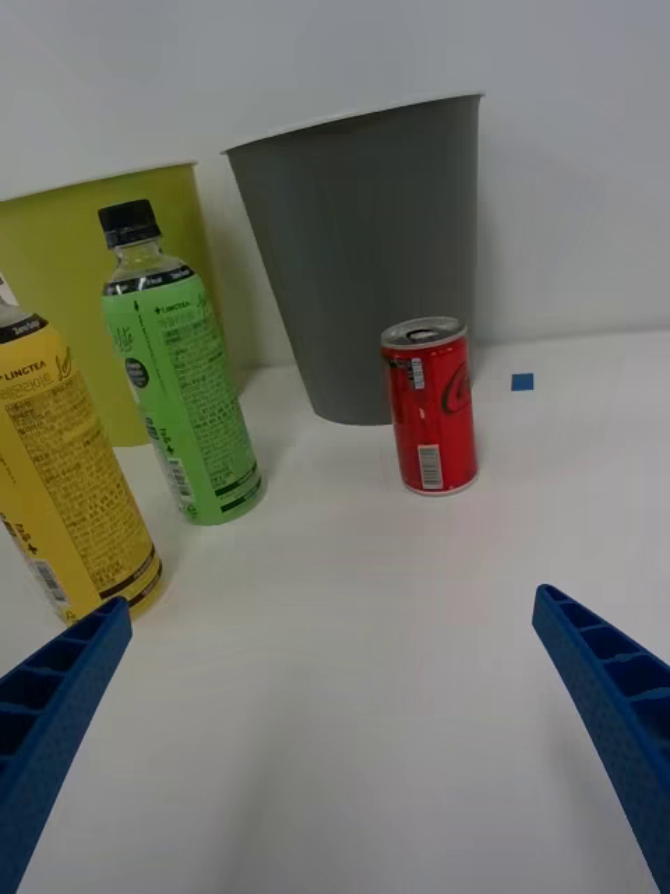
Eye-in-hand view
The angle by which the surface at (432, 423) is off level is 90 degrees.
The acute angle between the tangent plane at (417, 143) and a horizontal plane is 77 degrees.
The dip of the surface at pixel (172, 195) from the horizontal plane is 82 degrees.
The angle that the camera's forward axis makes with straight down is 62 degrees.
